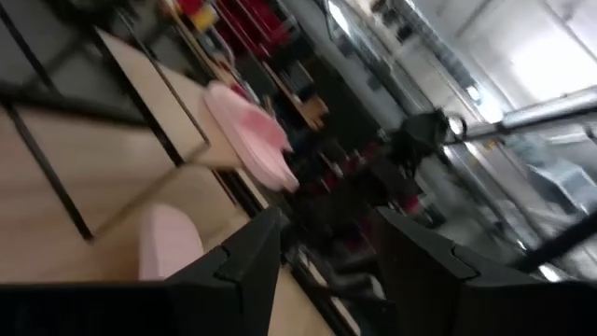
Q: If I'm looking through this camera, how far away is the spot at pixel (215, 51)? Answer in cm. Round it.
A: The spot at pixel (215, 51) sits about 220 cm away.
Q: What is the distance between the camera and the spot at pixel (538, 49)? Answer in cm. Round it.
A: 275 cm, roughly.
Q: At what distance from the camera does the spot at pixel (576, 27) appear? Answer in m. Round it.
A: Estimated at 2.37 m.
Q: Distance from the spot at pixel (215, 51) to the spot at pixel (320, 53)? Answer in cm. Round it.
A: The distance is about 292 cm.
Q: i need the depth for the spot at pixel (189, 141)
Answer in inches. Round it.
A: About 14 in from the camera.
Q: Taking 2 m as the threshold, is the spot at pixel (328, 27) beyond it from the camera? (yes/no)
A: Yes
